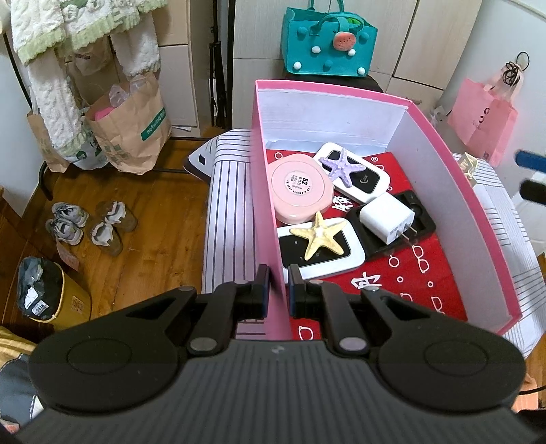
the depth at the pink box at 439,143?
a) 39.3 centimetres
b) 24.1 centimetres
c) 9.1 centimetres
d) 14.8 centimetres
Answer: b
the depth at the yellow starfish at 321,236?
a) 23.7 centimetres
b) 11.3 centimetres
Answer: a
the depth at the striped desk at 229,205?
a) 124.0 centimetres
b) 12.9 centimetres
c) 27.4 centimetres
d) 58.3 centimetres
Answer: c
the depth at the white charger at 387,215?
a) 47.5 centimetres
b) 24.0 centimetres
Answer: b
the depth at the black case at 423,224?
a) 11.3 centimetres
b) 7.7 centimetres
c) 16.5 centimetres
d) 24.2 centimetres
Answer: d
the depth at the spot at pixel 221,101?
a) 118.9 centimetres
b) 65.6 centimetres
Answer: a
